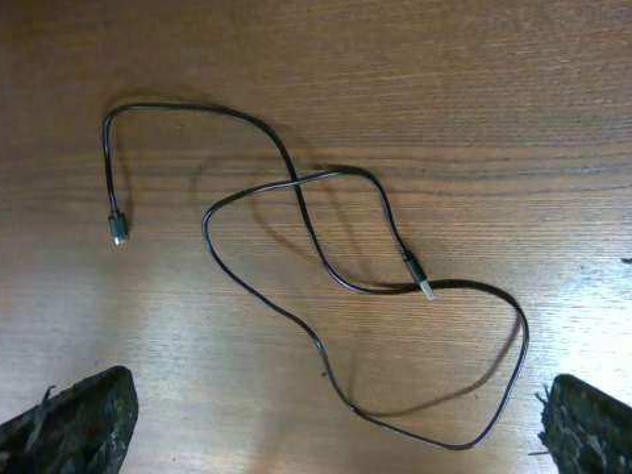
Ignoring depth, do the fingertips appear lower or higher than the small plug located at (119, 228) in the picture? lower
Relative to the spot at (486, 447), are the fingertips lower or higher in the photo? higher
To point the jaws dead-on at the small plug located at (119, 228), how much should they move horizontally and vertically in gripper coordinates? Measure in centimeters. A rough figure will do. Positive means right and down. -17, 5
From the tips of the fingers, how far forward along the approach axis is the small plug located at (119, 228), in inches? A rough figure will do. 8
